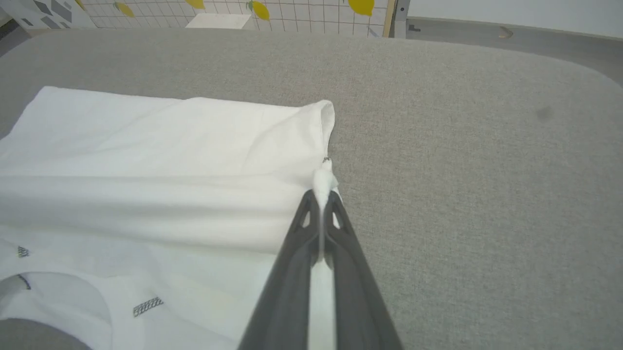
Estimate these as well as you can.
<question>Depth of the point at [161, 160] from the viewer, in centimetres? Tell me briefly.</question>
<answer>That's 21.7 cm.</answer>
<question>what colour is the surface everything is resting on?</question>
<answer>it's a plain grey surface with a rounded corner.</answer>
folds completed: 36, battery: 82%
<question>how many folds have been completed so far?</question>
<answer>36 folds have been completed so far.</answer>
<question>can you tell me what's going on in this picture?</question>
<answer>a dark two-fingered gripper is pinching the edge of a white cloth that's lying on a grey surface, with a grid pattern and yellow shapes in the background.</answer>
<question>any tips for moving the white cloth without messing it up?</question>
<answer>keep a firm pinch on the edge and lift it slowly so it doesn't slip or bunch up.</answer>
